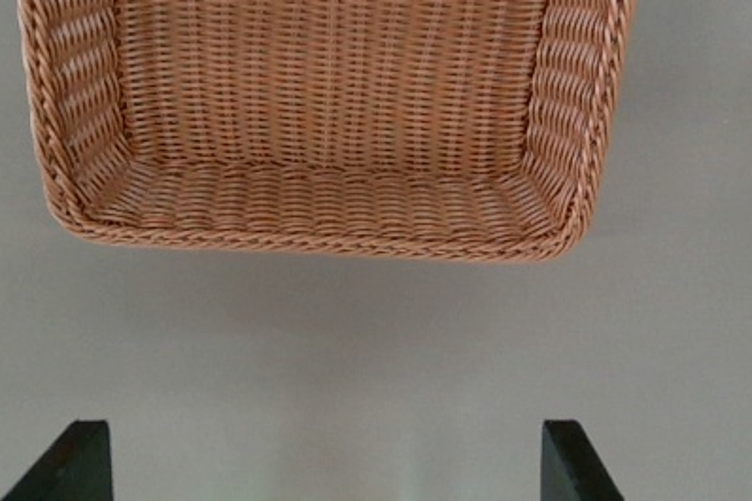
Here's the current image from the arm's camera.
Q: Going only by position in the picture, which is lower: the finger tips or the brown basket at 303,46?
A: The finger tips are lower in the picture.
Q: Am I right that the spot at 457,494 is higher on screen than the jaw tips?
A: No.
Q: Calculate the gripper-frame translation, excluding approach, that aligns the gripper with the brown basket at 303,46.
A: I'd say 0.036 m left and 0.108 m up.
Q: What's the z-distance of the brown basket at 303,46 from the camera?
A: Roughly 0.475 m from the viewpoint.
